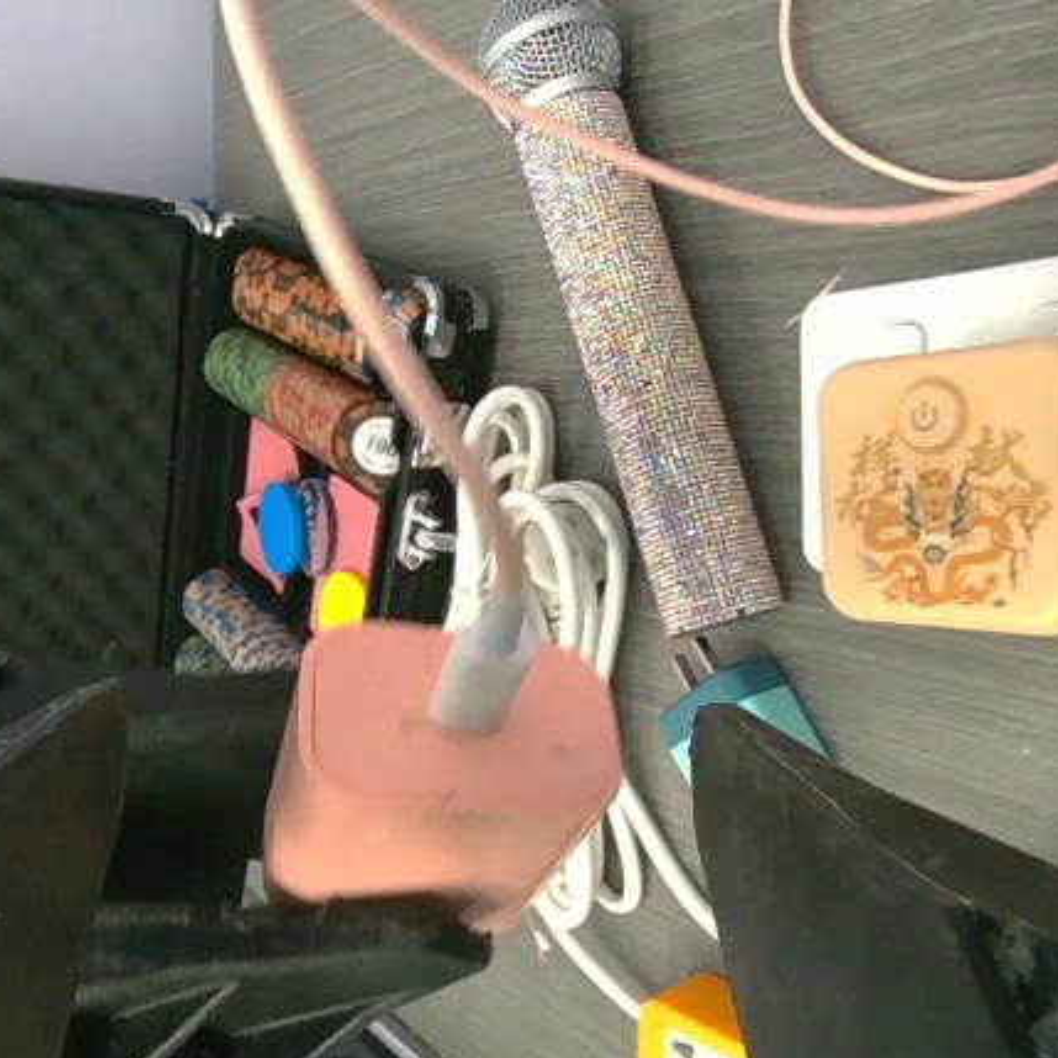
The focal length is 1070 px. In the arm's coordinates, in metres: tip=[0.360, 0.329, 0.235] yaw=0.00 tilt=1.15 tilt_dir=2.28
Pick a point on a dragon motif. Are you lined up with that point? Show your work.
Dragon motif: pixel (948, 511)
Where the gripper would land, going straight down: (405, 715)
Gap right in the picture ≈ 0.007 m
Gap up in the picture ≈ 0.027 m
Picture right, in the arm's axes = (cos(yaw), sin(yaw)) = (cos(0.00), sin(0.00)) = (1.000, 0.000)
Picture up, in the arm's axes = (-sin(yaw), cos(yaw)) = (0.000, 1.000)
Move = gap right · picture right + gap up · picture up = 0.007 · (1.000, 0.000) + 0.027 · (0.000, 1.000) = (0.007, 0.027) m
New position = tip + move = (0.360, 0.329) + (0.007, 0.027) = (0.367, 0.356) m
Distance to move = √(0.007² + 0.027²) = 0.028 m
Lined up (within 0.02 m)? 0.028 ≥ 0.02, so no
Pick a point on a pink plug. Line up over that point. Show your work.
Pink plug: pixel (425, 812)
Where the gripper would land, going straight down: (405, 715)
Gap right in the picture ≈ 0.018 m
Gap up in the picture ≈ -0.007 m
Picture right, in the arm's axes = (cos(yaw), sin(yaw)) = (cos(0.00), sin(0.00)) = (1.000, 0.000)
Picture up, in the arm's axes = (-sin(yaw), cos(yaw)) = (0.000, 1.000)
Move = gap right · picture right + gap up · picture up = 0.018 · (1.000, 0.000) + (-0.007) · (0.000, 1.000) = (0.018, -0.007) m
New position = tip + move = (0.360, 0.329) + (0.018, -0.007) = (0.378, 0.322) m
Distance to move = √(0.018² + (-0.007)²) = 0.019 m
Already lined up (within 0.02 m)? 0.019 < 0.02, so yes
